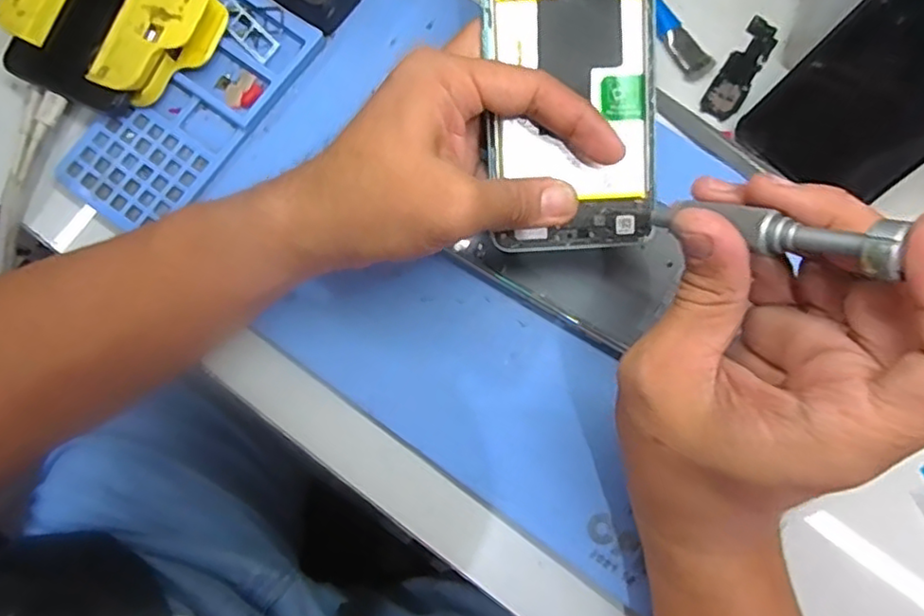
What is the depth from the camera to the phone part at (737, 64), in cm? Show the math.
Opposite edges: (770, 24), (711, 117)
Physical span across the view ≈ 6.3 cm
Apparent span = sqrt((770 - 711)^2 + (117 - 24)^2) = 110 px
Focal length ≈ 630 px
Distance = focal length * physical span / apparent span = 630 * 6.3 / 110 = 36.1 cm
